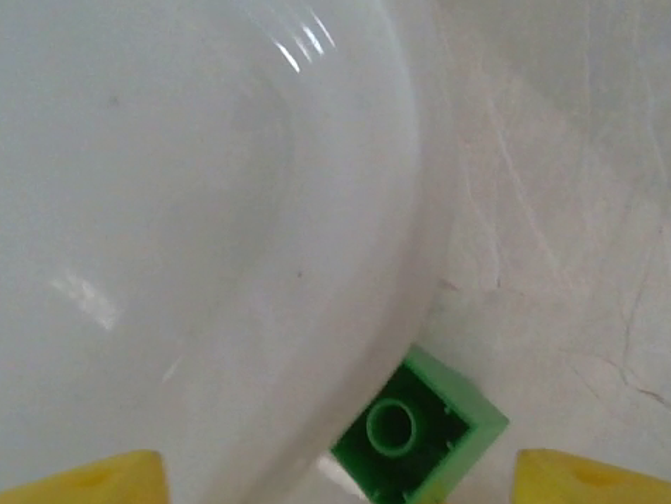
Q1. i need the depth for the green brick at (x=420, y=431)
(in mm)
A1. roughly 128 mm

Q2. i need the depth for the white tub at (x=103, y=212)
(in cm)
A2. roughly 13.5 cm

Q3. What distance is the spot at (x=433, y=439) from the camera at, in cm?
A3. roughly 12.9 cm

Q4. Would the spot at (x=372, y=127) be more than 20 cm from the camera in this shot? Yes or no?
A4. no

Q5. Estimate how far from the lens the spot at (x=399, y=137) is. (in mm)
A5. roughly 135 mm

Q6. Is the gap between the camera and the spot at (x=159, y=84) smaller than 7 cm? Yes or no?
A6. no

